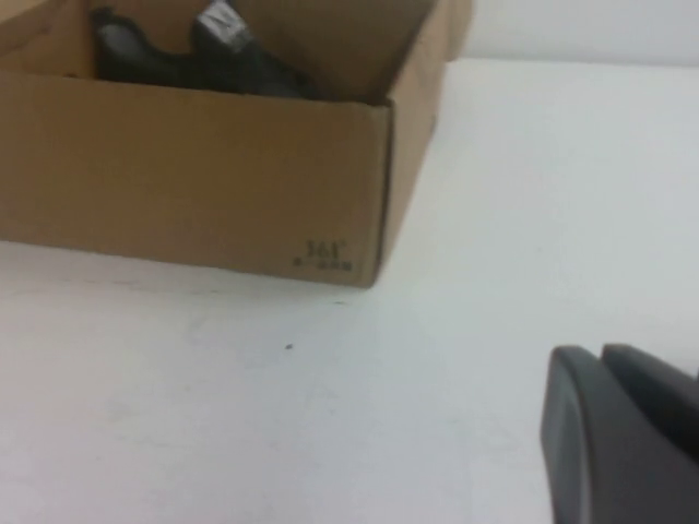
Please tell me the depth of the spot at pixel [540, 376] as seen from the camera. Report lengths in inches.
About 14.1 inches.
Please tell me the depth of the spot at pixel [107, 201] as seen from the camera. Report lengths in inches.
About 16.4 inches.
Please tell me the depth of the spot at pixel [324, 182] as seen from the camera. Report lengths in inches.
About 14.5 inches.
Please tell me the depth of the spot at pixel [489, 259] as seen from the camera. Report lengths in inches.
About 17.4 inches.
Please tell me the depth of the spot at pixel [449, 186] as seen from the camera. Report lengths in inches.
About 20.5 inches.
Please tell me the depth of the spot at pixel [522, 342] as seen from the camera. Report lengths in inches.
About 14.9 inches.
